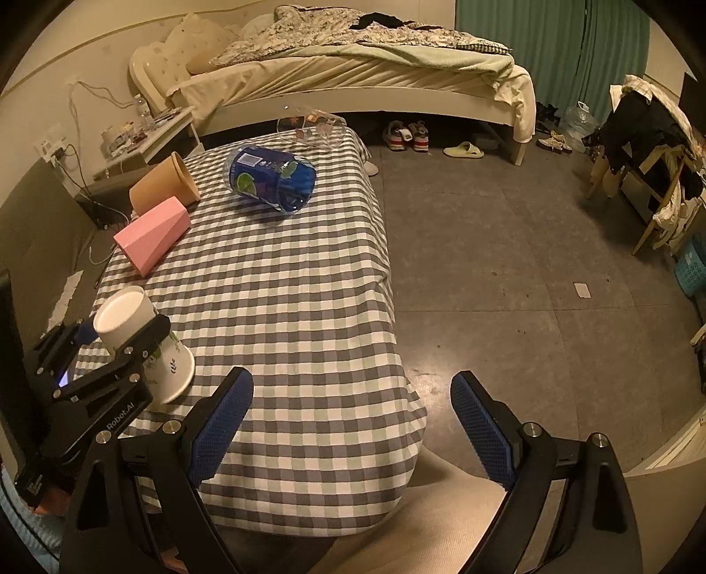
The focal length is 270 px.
Q: Estimate how far from the lens pixel 267,258 is. Give it in cm.
A: approx. 27.2 cm
Q: Give me the direct distance from pixel 267,258 to pixel 470,403. Give it in cm.
A: approx. 23.9 cm
Q: How much is the distance from pixel 179,132 to pixel 553,286 (cm)?
A: approx. 183.8 cm
Q: Pixel 553,286 vs pixel 212,453, which is nearer the lens?
A: pixel 212,453
Q: Estimate depth: pixel 470,403. Give it in cm.
A: approx. 9.0 cm
